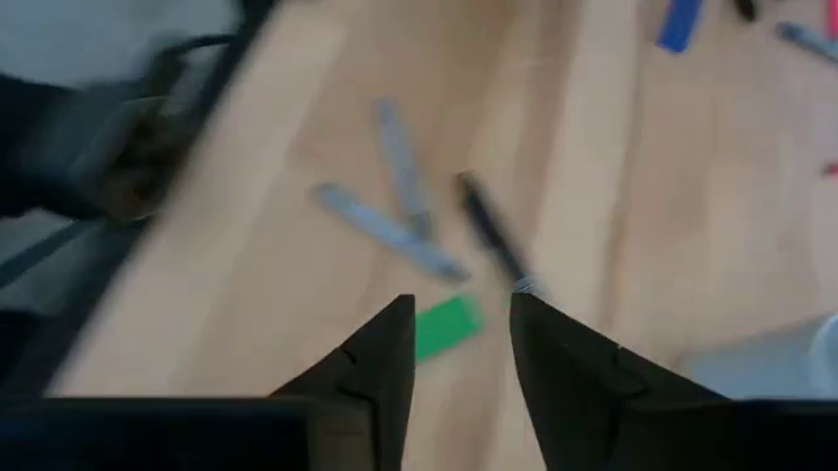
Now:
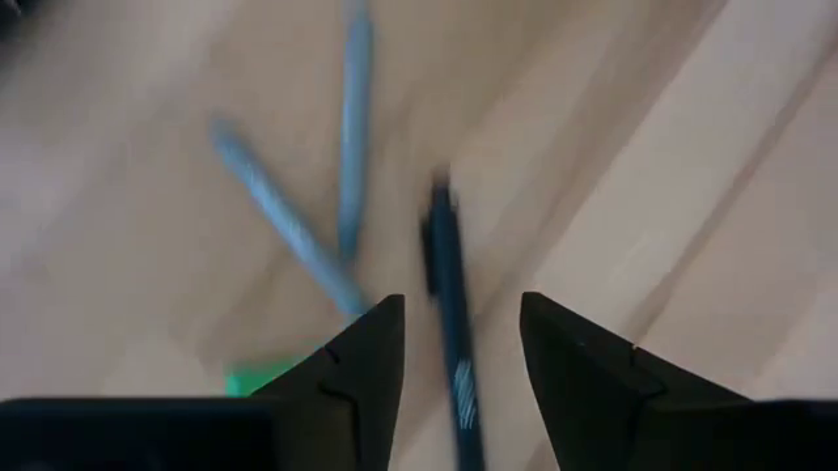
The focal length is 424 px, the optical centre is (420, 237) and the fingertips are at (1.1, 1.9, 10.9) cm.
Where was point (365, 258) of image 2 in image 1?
[435, 229]
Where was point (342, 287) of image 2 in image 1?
[428, 252]
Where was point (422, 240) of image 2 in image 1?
[467, 210]
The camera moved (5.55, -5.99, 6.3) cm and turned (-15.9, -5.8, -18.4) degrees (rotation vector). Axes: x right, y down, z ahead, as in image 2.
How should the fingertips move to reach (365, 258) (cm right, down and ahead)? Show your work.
Same point in image 1: (435, 229)
Lens distortion: small
Without the rotation = (435, 229) rotated by (15.9, 5.8, 18.4) degrees = (501, 122)
Parallax in x = 501 - 365 = 136 px
Pixels from centre = 501 - 420 = 81 px
Depth = (focal length · move right - pixels from centre · move ahead) / parallax = (424 · 5.55 - 81 · 6.3) / 136 = (2353.2 - 510.3) / 136 = 1842.9 / 136 = 13.6 cm
Right of the camera = (x - centre x) · depth / focal length = (365 - 420) · 13.6 / 424 = -1.8 cm
Down from the camera = (y - centre y) · depth / focal length = (258 - 237) · 13.6 / 424 = 0.7 cm
Offset = (right, down, depth) - fingertips = (-1.8, 0.7, 13.6) - (1.1, 1.9, 10.9) = (-2.9, -1.2, 2.7) cm
Between the fingers? no
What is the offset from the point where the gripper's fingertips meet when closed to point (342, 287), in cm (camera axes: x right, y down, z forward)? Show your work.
Same point in image 1: (428, 252)
Lens distortion: small
Without the rotation = (428, 252) rotated by (15.9, 5.8, 18.4) degrees = (485, 143)
Parallax in y = 143 - 287 = -144 px
Pixels from centre = 143 - 237 = -94 px
Depth = (focal length · move down - pixels from centre · move ahead) / parallax = (424 · (-5.99) - (-94) · 6.3) / (-144) = (-2539.76 - (-592.2)) / (-144) = -1947.56 / (-144) = 13.5 cm
Right of the camera = (x - centre x) · depth / focal length = (342 - 420) · 13.5 / 424 = -2.5 cm
Down from the camera = (y - centre y) · depth / focal length = (287 - 237) · 13.5 / 424 = 1.6 cm
Offset = (right, down, depth) - fingertips = (-2.5, 1.6, 13.5) - (1.1, 1.9, 10.9) = (-3.6, -0.3, 2.6) cm
Between the fingers? no
